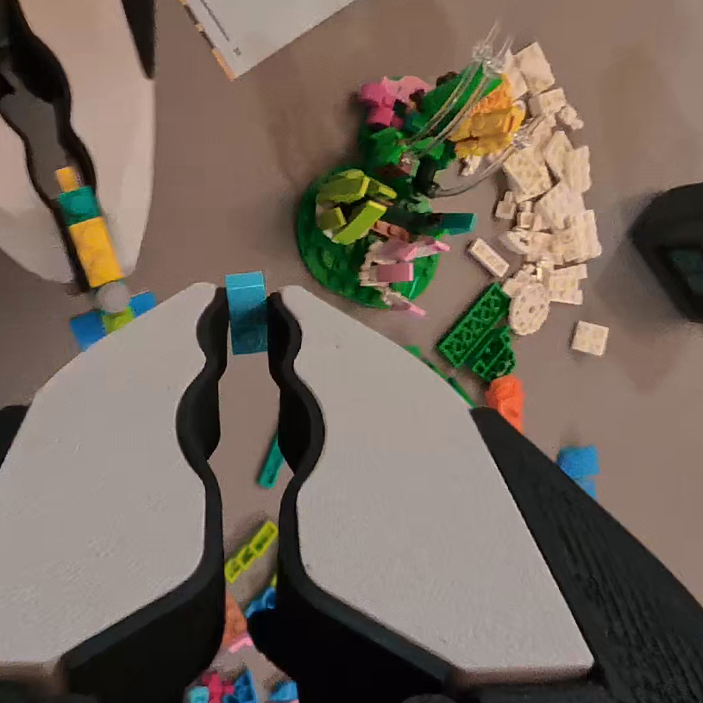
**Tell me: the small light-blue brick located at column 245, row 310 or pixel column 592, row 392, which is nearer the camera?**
the small light-blue brick located at column 245, row 310

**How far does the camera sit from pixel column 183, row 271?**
30.4 cm

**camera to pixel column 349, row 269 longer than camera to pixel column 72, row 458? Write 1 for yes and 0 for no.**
1

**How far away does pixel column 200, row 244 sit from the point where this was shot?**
30.7 cm

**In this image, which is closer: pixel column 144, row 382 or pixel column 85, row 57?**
pixel column 144, row 382

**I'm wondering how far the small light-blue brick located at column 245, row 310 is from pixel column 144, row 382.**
4.2 cm

